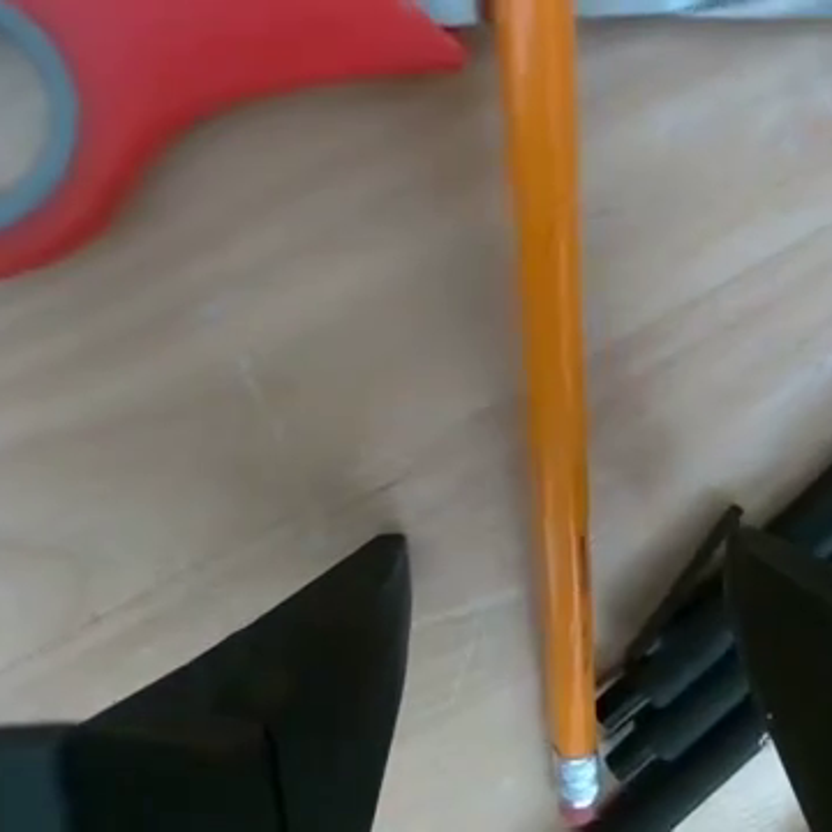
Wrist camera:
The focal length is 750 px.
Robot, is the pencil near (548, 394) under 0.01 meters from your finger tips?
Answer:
no
